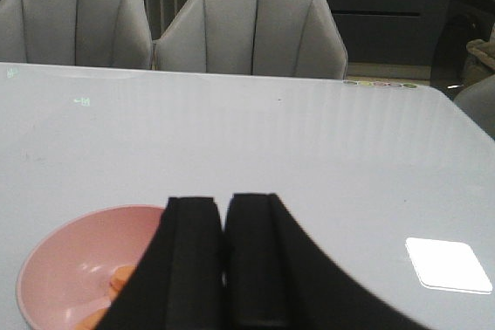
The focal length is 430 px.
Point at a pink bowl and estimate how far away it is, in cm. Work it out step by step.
Pixel: (65, 275)
Endpoints: (67, 223), (108, 285)
Apparent size = sqrt((108 - 67)^2 + (285 - 223)^2) = 74 px
True size ≈ 6.4 cm
Distance = focal length * true size / apparent size = 430 * 6.4 / 74 = 37.2 cm
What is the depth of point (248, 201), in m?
0.11
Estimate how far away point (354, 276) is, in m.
0.39
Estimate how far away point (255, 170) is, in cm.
54.8
